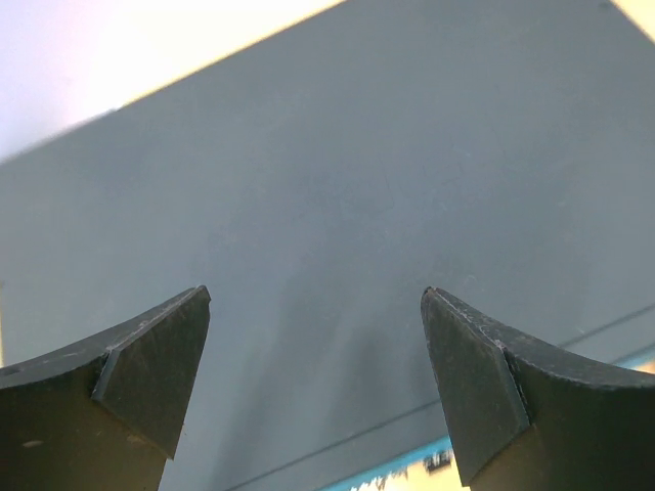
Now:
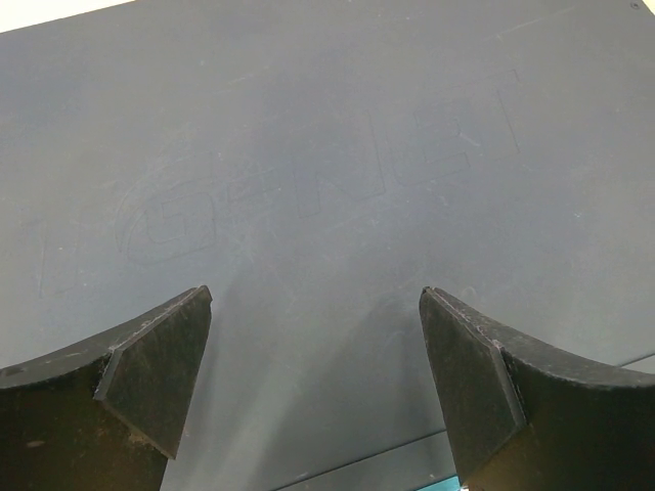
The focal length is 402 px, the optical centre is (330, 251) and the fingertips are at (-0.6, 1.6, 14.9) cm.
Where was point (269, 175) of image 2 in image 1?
[297, 202]
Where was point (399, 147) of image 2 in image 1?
[402, 166]
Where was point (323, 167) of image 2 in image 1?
[341, 190]
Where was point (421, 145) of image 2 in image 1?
[420, 162]
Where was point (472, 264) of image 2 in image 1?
[471, 256]
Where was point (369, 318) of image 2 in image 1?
[388, 309]
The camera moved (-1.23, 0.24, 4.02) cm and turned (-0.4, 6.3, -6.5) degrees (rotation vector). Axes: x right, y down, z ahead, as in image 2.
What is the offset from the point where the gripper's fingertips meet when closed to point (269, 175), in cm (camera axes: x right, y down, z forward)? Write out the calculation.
Match in image 1: (297, 202)
Lens distortion: small
Without the rotation = (297, 202) rotated by (0.4, -6.3, 6.5) degrees = (258, 192)
Disparity in y = 192 − 175 = 17 px
Pixels from centre = 192 − 251 = -59 px
Depth = (focal length × move down − pixels from centre × move ahead) / disparity = (402 × 0.24 − (-59) × 4.02) / 17 = (96.48 − (-237.18)) / 17 = 333.66 / 17 = 19.6 cm
Right of the camera = (x − centre x) × depth / focal length = (269 − 330) × 19.6 / 402 = -3.0 cm
Down from the camera = (y − centre y) × depth / focal length = (175 − 251) × 19.6 / 402 = -3.7 cm
Offset = (right, down, depth) − fingertips = (-3.0, -3.7, 19.6) − (-0.6, 1.6, 14.9) = (-2.4, -5.3, 4.7) cm
Between the fingers? no
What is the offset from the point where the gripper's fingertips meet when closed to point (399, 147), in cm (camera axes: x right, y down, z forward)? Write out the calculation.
Match in image 1: (402, 166)
Lens distortion: small
Without the rotation = (402, 166) rotated by (0.4, -6.3, 6.5) degrees = (366, 170)
Disparity in x = 366 − 399 = -33 px
Pixels from centre = 366 − 330 = 36 px
Depth = (focal length × move right − pixels from centre × move ahead) / disparity = (402 × (-1.23) − 36 × 4.02) / (-33) = (-494.46 − 144.72) / (-33) = -639.18 / (-33) = 19.4 cm
Right of the camera = (x − centre x) × depth / focal length = (399 − 330) × 19.4 / 402 = 3.3 cm
Down from the camera = (y − centre y) × depth / focal length = (147 − 251) × 19.4 / 402 = -5.0 cm
Offset = (right, down, depth) − fingertips = (3.3, -5.0, 19.4) − (-0.6, 1.6, 14.9) = (3.9, -6.6, 4.5) cm
Between the fingers? no
